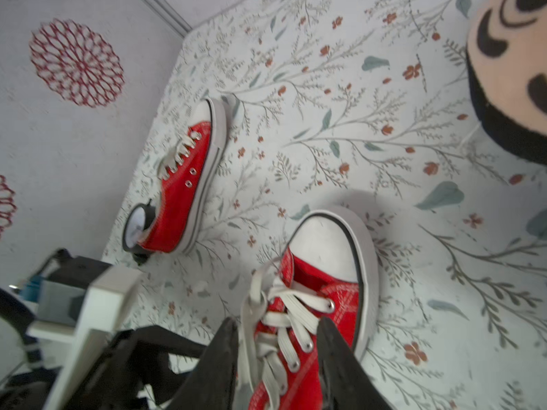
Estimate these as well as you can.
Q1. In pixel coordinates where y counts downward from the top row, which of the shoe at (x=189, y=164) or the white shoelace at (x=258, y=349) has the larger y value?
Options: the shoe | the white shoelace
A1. the white shoelace

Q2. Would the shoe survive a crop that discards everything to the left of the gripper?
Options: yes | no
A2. no

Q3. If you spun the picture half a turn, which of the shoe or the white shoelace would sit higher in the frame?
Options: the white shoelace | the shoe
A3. the white shoelace

